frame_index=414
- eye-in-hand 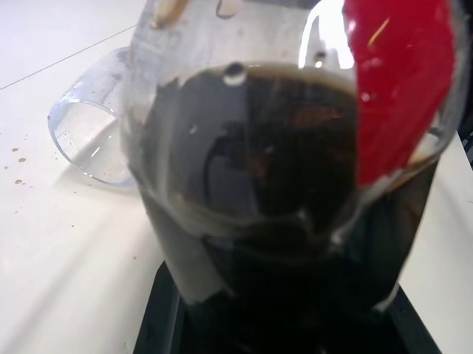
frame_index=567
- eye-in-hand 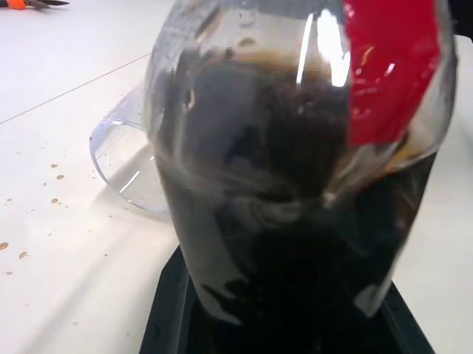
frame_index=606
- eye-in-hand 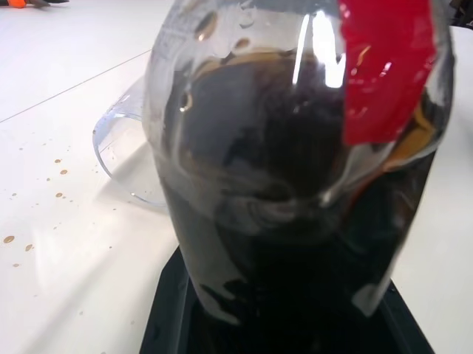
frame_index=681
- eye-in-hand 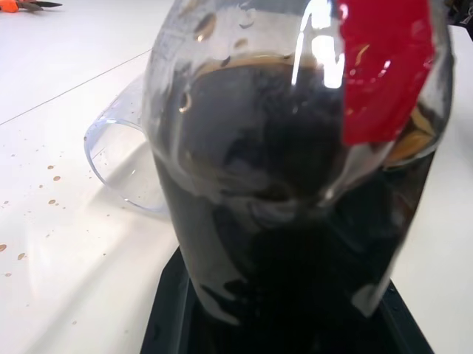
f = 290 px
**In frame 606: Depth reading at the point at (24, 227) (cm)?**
Looking through the camera, the point at (24, 227) is about 15.1 cm away.

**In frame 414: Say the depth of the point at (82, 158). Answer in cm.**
Relative to the camera, the point at (82, 158) sits at a depth of 18.8 cm.

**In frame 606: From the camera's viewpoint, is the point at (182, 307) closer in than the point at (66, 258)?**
yes

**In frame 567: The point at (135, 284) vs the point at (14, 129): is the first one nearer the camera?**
yes

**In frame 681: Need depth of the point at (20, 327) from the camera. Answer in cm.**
Judging by eye, the point at (20, 327) is 11.8 cm from the camera.

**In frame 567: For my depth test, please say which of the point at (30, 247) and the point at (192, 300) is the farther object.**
Comparing the point at (192, 300) and the point at (30, 247), the more distant object is the point at (30, 247).

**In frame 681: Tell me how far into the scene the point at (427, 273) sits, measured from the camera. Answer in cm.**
Along the camera's viewing axis, the point at (427, 273) is 14.0 cm out.

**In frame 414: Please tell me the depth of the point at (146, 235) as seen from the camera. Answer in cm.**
The camera is separated from the point at (146, 235) by 15.3 cm.

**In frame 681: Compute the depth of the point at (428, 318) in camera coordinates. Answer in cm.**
The distance from the camera to the point at (428, 318) is 12.4 cm.

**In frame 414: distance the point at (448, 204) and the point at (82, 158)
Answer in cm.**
As the crow flies, the point at (448, 204) to the point at (82, 158) is 23.1 cm.

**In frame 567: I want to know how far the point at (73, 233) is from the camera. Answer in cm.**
Relative to the camera, the point at (73, 233) sits at a depth of 15.2 cm.

